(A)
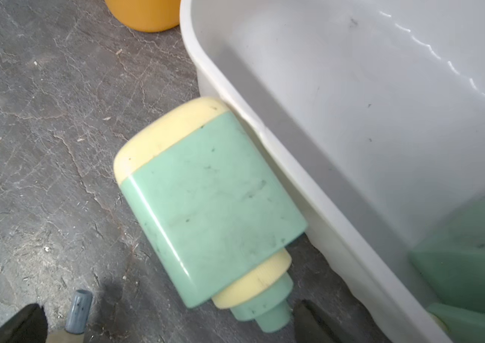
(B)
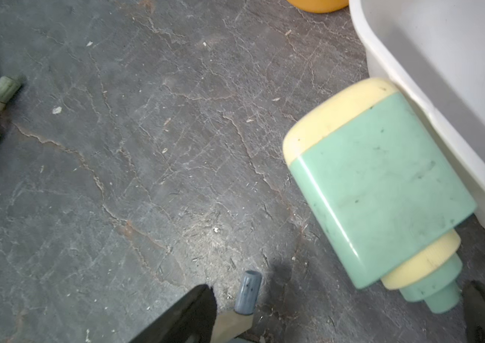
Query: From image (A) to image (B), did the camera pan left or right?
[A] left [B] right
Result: [A]
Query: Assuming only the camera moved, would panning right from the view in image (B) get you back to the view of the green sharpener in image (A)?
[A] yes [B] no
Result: [A]
